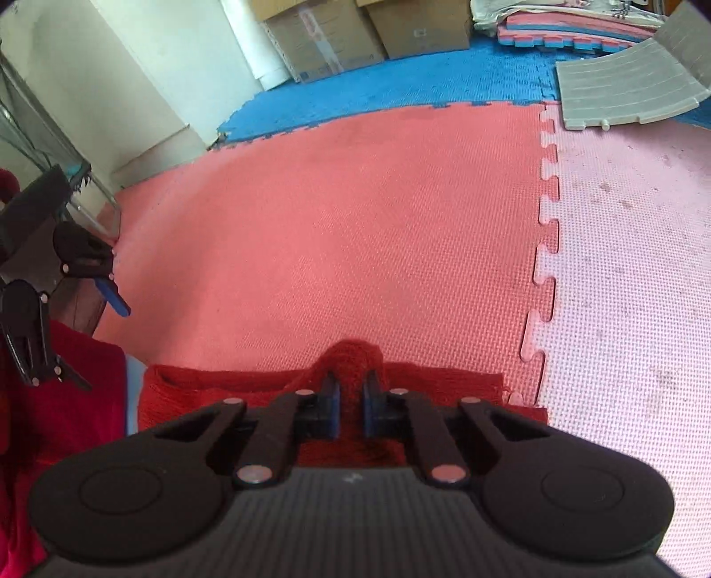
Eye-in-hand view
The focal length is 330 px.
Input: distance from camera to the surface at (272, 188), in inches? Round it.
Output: 23 in
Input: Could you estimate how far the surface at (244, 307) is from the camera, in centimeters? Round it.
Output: 45 cm
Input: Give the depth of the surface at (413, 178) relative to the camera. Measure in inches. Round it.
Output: 17 in
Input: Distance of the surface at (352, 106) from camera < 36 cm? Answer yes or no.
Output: No
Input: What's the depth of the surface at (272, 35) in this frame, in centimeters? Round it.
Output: 75 cm
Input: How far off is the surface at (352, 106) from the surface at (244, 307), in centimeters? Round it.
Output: 51 cm
